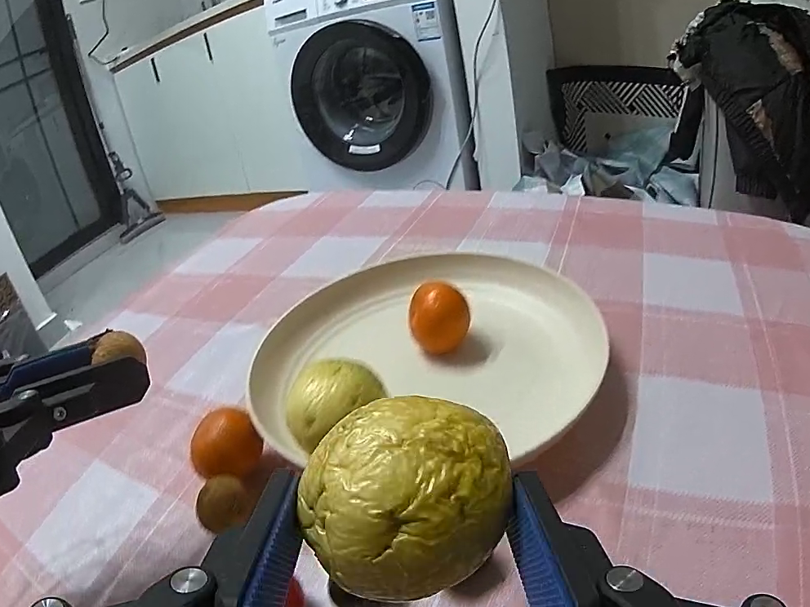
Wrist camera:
**Question:** Which of the washer @ x=365, y=42 or the wrinkled yellow fruit @ x=406, y=491 leaves more empty space between itself and the top of the image?
**Answer:** the wrinkled yellow fruit

**Question:** Which of the washer @ x=365, y=42 or the wrinkled yellow fruit @ x=406, y=491 would a wiper moving upward from the image's bottom border reach sooner?
**Answer:** the wrinkled yellow fruit

**Question:** Dragging both straight at the camera, does the washer @ x=365, y=42 reach it before the wrinkled yellow fruit @ x=406, y=491?
**Answer:** no

**Question:** Pushing the plate @ x=528, y=366 from its left side in the image, would it travel toward the edge or the middle of the photo?
**Answer:** the edge

